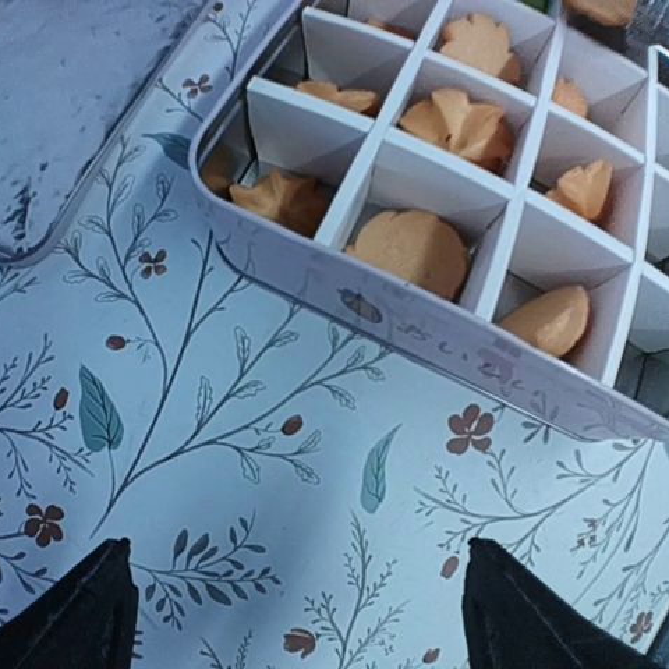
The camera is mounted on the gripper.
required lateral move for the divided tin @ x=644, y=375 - right
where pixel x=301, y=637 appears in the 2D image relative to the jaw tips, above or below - below
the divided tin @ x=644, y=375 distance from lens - 16.0 cm
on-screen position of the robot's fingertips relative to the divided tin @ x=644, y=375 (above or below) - below
